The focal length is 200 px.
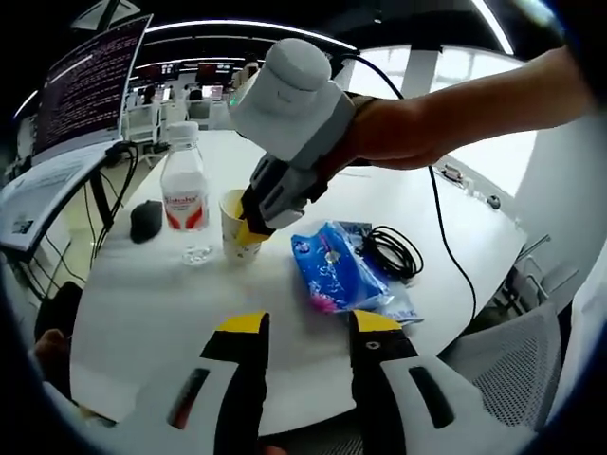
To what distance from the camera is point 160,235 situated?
0.830 ft

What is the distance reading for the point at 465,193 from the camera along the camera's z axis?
105.2 cm

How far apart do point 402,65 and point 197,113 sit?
3517 mm

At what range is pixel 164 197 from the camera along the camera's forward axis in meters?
0.167

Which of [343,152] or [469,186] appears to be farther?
[469,186]

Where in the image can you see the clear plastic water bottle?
(186,204)

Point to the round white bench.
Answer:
(133, 313)

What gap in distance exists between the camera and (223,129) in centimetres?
101.7

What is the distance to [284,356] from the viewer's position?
0.548ft

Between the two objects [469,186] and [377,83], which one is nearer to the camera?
[469,186]

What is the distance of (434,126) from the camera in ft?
0.338

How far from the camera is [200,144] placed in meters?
0.678

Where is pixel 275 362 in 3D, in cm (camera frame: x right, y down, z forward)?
(-3.3, 13.3, 16.0)

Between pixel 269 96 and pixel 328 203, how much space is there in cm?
36.8

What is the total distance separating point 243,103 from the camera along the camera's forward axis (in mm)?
95

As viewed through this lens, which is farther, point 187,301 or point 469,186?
point 469,186

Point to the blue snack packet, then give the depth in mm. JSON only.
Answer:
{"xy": [334, 275], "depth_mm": 242}

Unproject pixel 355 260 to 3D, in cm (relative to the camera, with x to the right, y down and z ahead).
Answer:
(5.7, 4.3, 24.5)

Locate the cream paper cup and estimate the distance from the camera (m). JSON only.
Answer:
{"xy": [233, 227], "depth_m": 0.213}

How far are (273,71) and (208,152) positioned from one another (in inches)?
25.77

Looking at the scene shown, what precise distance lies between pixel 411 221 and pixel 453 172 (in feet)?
4.747
